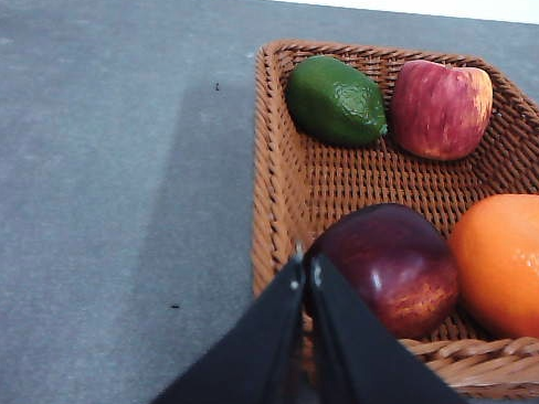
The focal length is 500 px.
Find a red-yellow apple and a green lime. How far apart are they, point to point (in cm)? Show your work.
Red-yellow apple: at (442, 102), depth ~ 33.5 cm
Green lime: at (336, 104), depth ~ 34.8 cm
Difference across the image ~ 7.0 cm
Depth difference = 34.8 - 33.5 = 1.3 cm
Total distance = sqrt(difference across the image**2 + depth difference**2) = sqrt(7.0**2 + 1.3**2) = 7.1 cm
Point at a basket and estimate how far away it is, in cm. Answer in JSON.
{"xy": [309, 181], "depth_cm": 33.6}
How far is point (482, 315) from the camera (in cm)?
22.6
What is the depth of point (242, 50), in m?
0.542
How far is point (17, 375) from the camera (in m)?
0.212
